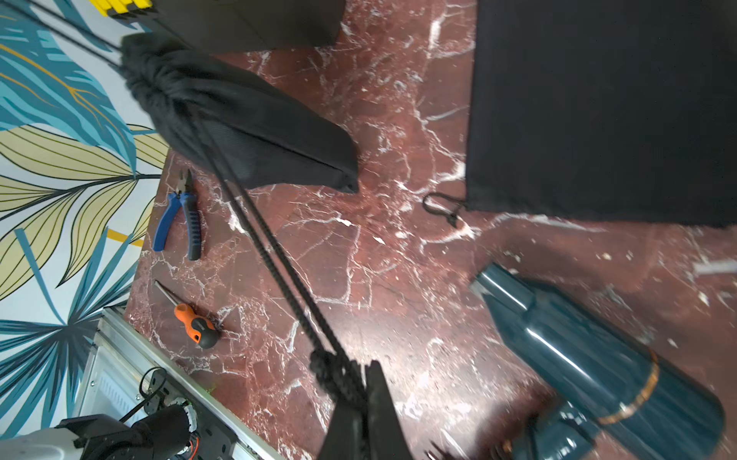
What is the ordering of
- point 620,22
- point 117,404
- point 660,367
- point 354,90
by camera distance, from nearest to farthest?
point 660,367 < point 620,22 < point 354,90 < point 117,404

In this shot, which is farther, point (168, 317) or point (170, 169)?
point (170, 169)

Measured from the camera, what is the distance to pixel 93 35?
0.429 metres

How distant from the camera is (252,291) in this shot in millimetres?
390

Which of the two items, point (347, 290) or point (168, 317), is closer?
point (347, 290)

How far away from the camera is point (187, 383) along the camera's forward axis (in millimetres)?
424

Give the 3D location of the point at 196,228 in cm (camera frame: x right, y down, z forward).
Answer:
(-28.0, 0.3, 43.7)

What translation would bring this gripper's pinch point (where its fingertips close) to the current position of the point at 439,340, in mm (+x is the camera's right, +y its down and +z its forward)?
(84, 65, 185)

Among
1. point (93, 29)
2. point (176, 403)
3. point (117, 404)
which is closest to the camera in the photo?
point (176, 403)

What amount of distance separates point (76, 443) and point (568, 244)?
0.539m

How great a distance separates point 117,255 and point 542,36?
2.565 feet

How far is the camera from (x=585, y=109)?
0.788 feet

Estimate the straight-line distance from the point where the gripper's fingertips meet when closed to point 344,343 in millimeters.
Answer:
244

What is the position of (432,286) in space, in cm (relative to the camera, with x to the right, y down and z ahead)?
(7.8, 6.2, 28.9)

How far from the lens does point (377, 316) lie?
31.0 cm

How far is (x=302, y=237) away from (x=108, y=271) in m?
0.478

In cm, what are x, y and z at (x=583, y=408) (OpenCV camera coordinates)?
(16.4, 12.6, 19.1)

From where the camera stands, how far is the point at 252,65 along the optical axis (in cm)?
43.5

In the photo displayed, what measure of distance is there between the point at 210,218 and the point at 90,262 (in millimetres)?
289

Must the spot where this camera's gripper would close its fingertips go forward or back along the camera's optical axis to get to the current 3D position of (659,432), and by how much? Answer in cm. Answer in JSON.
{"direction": "forward", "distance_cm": 6.9}

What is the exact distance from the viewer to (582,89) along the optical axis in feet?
0.797

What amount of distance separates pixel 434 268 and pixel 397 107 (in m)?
0.189

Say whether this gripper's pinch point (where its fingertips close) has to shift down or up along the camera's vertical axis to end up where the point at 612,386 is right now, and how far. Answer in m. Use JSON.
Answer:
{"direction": "down", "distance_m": 0.051}

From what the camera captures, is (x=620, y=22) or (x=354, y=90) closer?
(x=620, y=22)

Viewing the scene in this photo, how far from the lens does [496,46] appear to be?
279 mm

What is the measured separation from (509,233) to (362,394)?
244 mm

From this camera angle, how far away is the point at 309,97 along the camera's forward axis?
38.0 cm
